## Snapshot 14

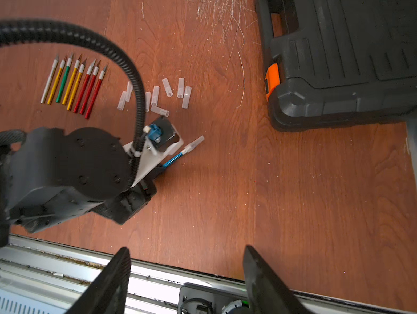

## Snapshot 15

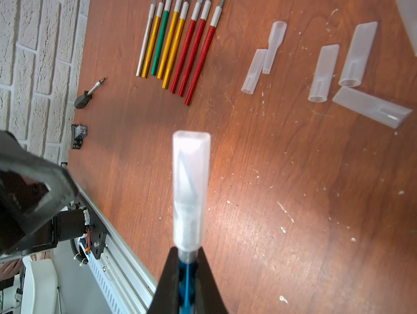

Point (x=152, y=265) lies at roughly 10.7 inches from the camera.
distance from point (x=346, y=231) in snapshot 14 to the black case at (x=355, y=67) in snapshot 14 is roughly 8.6 inches
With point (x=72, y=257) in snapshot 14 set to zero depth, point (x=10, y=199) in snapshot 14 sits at -8.2 inches.
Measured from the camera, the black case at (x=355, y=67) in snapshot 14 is 10.4 inches away.
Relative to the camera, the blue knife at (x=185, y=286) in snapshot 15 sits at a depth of 2.7 inches.
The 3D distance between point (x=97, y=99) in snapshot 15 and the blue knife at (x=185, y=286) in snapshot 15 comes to 19.0 inches.
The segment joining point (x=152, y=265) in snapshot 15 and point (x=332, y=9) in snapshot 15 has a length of 13.6 inches.
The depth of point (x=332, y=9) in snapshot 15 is 6.2 inches.
